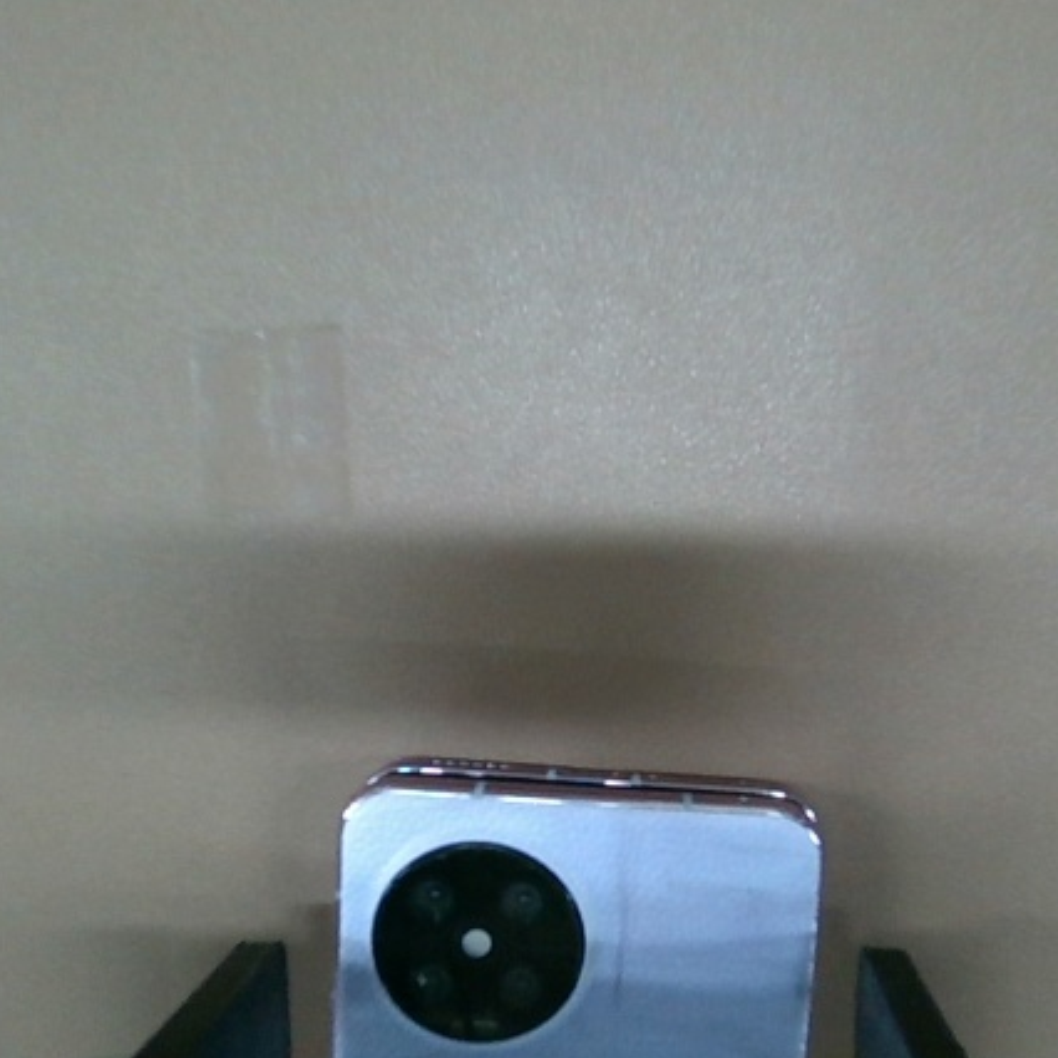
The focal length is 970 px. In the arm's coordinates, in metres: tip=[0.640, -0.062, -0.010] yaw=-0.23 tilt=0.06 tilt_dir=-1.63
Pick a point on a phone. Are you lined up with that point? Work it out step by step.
Phone: at (651, 964)
Going straight down, the gripper lands at: (575, 968)
Error right in the picture ≈ 0.013 m
Error up in the picture ≈ 0.012 m
Picture right, in the arm's axes = (cos(yaw), sin(yaw)) = (cos(-0.23), sin(-0.23)) = (0.974, -0.228)
Picture up, in the arm's axes = (-sin(yaw), cos(yaw)) = (0.228, 0.974)
Move = error right × picture right + error up × picture up = 0.013 × (0.974, -0.228) + 0.012 × (0.228, 0.974) = (0.015, 0.009) m
Target = tip + move = (0.640, -0.062) + (0.015, 0.009) = (0.655, -0.053) m
Length of the move = √(0.015² + 0.009²) = 0.017 m
Lined up (within 0.02 m)? 0.017 < 0.02, so yes
